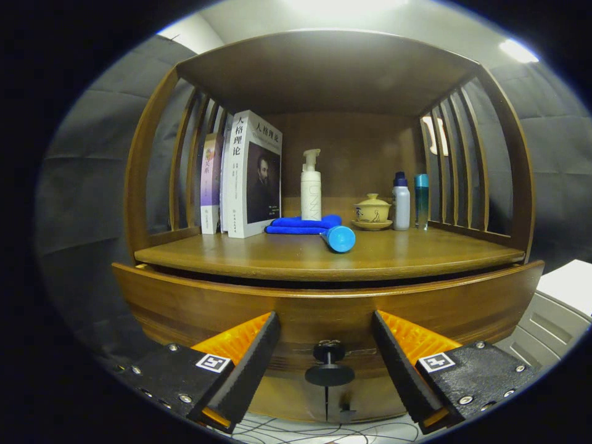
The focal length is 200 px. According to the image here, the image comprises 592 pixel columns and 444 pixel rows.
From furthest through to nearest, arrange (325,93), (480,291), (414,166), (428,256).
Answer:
1. (414,166)
2. (325,93)
3. (428,256)
4. (480,291)

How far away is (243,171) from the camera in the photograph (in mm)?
329

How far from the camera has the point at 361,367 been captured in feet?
0.429

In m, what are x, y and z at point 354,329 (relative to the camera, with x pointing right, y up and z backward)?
(0.043, -0.097, -0.133)

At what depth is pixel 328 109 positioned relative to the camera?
0.472 metres

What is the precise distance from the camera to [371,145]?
18.93 inches

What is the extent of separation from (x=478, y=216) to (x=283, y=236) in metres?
0.352

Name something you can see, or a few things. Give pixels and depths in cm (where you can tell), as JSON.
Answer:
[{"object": "countertop", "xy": [419, 250], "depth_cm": 21.5}, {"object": "cloth", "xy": [302, 225], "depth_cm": 37.8}, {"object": "wooden drawer", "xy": [327, 309], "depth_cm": 13.6}, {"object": "drawer knob", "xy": [328, 364]}]

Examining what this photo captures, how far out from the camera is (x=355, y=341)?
0.133m

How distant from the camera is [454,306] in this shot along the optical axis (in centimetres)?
11.9

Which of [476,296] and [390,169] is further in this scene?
[390,169]

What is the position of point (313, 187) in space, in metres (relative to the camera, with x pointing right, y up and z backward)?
(0.035, 0.082, -0.409)

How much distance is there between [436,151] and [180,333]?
2.011 ft

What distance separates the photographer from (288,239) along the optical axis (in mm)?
323

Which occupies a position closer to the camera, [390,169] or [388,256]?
[388,256]

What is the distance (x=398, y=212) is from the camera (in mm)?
373

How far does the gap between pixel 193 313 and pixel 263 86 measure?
0.479 metres

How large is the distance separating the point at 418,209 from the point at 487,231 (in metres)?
0.188
